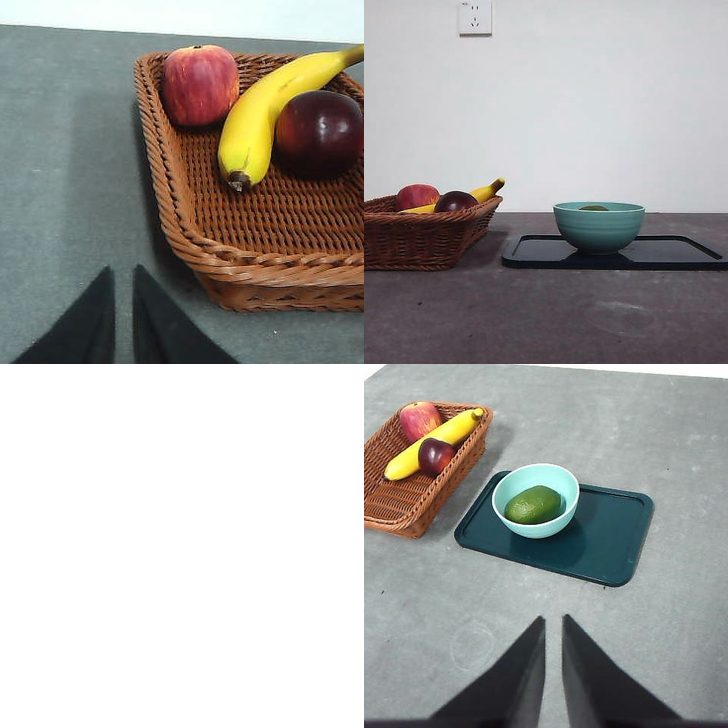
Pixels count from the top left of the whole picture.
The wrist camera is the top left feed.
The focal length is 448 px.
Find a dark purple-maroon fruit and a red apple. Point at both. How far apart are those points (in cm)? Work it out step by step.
Dark purple-maroon fruit: pixel (322, 132), depth ≈ 31.9 cm
Red apple: pixel (201, 83), depth ≈ 36.4 cm
Gap in the image plane ≈ 8.9 cm
Depth gap = 36.4 − 31.9 = 4.5 cm
Total distance = √(gap in the image plane² + depth gap²) = √(8.9² + 4.5²) = 10.0 cm
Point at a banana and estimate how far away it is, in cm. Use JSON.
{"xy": [265, 112], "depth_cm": 35.4}
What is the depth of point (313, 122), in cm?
32.1
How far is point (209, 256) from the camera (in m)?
0.210
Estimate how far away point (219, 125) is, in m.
0.386
